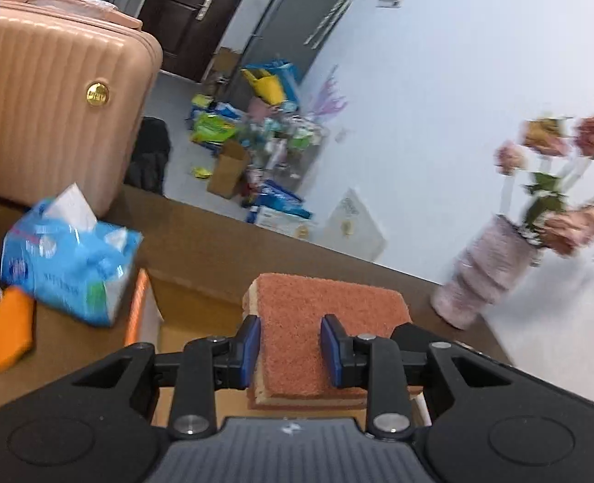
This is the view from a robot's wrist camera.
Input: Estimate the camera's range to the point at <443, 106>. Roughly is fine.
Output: approximately 117 cm
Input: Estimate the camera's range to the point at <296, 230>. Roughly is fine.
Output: approximately 173 cm
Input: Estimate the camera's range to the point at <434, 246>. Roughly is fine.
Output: approximately 106 cm
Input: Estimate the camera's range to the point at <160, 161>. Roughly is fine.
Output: approximately 99 cm
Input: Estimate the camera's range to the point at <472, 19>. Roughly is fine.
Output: approximately 106 cm
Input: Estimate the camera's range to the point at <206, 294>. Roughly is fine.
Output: approximately 34 cm
